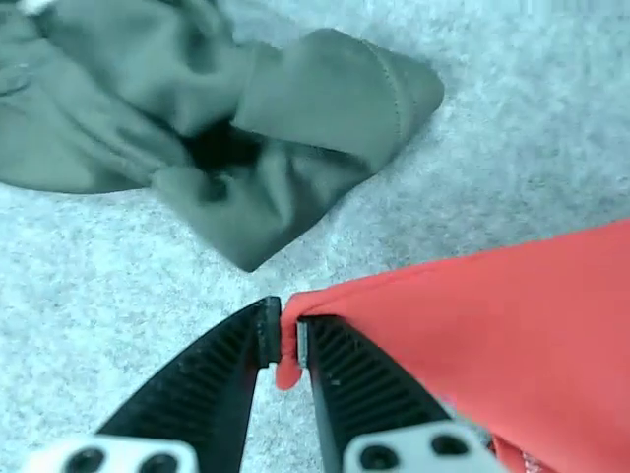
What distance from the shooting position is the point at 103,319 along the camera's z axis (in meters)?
0.186

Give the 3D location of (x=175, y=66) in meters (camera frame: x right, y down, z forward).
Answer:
(-0.036, -0.046, 0.125)

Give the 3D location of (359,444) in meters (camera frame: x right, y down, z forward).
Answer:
(0.009, 0.035, 0.074)

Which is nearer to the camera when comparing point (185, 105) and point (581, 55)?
point (185, 105)

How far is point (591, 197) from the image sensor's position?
168 mm

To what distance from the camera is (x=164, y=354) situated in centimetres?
18.9

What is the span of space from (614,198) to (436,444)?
5.52 inches

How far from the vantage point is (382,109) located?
0.139 m

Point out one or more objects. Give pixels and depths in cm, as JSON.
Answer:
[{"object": "crumpled green shirt", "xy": [246, 128], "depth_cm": 13.7}]

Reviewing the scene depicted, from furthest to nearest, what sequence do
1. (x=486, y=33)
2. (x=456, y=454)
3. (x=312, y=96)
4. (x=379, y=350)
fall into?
(x=486, y=33)
(x=312, y=96)
(x=379, y=350)
(x=456, y=454)

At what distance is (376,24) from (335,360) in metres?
0.116

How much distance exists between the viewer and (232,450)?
3.47 inches

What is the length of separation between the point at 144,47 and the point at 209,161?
41 mm

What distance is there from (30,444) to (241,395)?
162mm

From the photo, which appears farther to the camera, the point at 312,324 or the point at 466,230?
the point at 466,230

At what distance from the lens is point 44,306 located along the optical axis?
18.6 centimetres

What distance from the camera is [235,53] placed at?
125 mm

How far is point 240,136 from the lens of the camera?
15.4 cm
